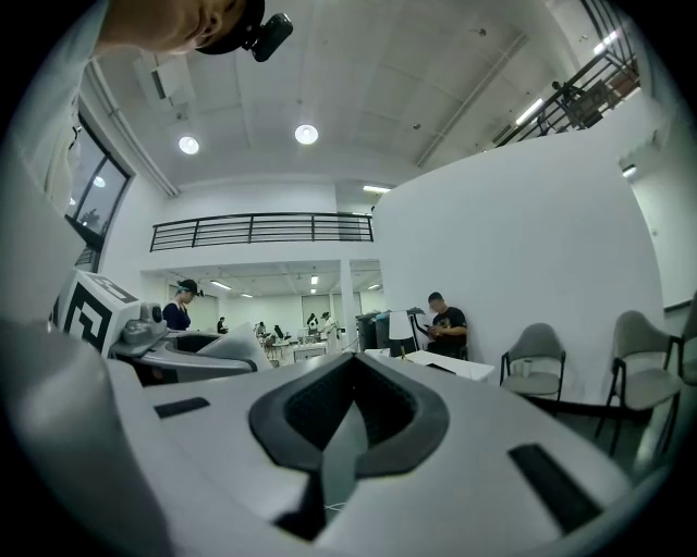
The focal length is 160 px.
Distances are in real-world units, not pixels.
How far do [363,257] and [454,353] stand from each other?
2.94 meters

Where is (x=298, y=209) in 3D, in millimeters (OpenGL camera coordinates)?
(-1441, 1791, -4173)

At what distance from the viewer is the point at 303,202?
4266 millimetres

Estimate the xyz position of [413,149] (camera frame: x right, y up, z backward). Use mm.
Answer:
(2225, 4591, -4940)

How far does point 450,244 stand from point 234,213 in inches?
193.77

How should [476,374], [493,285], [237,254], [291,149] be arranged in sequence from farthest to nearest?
1. [291,149]
2. [237,254]
3. [493,285]
4. [476,374]

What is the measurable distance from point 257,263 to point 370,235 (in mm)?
2936

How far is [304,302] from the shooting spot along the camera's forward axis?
6.53 metres

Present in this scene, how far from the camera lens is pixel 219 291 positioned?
533.0 cm

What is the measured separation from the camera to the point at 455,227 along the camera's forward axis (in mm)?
1815

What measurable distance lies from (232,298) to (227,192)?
4099mm

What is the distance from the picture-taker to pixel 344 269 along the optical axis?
12.491 ft

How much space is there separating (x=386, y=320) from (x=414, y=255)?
1.27 metres

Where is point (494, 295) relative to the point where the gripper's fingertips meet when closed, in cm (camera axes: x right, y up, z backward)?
(144.6, -14.9, -124.3)

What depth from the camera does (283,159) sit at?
162.78 inches

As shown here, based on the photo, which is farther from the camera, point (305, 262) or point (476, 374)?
point (305, 262)

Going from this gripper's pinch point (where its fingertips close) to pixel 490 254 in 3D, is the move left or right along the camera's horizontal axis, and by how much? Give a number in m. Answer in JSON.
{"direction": "right", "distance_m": 1.423}

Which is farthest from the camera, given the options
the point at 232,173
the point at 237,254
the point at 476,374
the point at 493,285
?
the point at 232,173

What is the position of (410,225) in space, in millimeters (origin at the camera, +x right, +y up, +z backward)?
(1019, 876, -2748)

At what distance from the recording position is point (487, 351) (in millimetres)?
1380

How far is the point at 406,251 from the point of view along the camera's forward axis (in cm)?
290.3

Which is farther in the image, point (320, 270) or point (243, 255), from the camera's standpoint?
point (320, 270)

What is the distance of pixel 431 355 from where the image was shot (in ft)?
3.70

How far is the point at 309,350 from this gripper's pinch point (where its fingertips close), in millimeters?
3690

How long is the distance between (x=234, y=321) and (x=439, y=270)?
710.2cm

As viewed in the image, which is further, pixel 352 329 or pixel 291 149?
pixel 291 149

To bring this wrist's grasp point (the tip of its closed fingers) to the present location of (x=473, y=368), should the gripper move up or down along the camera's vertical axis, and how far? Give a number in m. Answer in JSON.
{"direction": "down", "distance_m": 0.466}
